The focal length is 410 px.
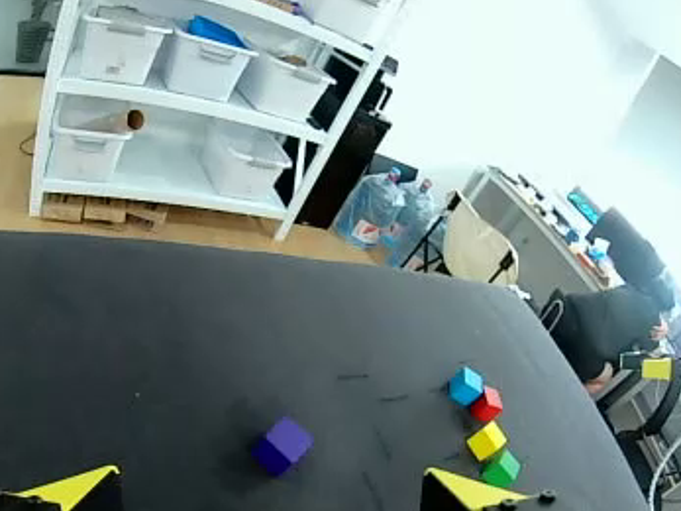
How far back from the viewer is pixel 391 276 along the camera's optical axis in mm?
630

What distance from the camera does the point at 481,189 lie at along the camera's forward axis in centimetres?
322.9

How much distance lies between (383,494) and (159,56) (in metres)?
1.549

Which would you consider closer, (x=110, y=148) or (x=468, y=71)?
(x=110, y=148)

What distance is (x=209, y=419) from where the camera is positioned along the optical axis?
291mm

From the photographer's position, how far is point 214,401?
306mm

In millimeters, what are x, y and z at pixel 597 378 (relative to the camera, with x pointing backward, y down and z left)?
(-1894, 589, -1451)

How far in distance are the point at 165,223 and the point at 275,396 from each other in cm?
147.1

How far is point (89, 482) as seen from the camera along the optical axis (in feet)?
0.243

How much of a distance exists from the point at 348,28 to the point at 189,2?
2.185 ft

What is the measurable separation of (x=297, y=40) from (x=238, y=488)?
196.0cm

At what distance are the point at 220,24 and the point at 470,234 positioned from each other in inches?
56.33

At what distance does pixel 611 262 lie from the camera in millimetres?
2513

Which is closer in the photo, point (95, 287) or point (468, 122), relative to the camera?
point (95, 287)

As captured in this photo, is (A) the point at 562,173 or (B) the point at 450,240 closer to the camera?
(B) the point at 450,240

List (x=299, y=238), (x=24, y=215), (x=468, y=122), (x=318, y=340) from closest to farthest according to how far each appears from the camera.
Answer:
1. (x=318, y=340)
2. (x=24, y=215)
3. (x=299, y=238)
4. (x=468, y=122)

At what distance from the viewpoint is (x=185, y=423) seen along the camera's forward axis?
0.277m

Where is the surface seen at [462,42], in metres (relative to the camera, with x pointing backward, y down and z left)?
(-2.427, -1.434, -0.852)

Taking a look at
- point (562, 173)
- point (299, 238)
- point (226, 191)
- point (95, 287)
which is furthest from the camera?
point (562, 173)

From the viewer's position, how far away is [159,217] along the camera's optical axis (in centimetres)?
156.2

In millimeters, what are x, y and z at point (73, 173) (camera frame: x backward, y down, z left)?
(-1279, -341, 957)

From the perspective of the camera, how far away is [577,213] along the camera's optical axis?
315.7 centimetres

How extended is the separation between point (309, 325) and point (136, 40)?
119.1 cm
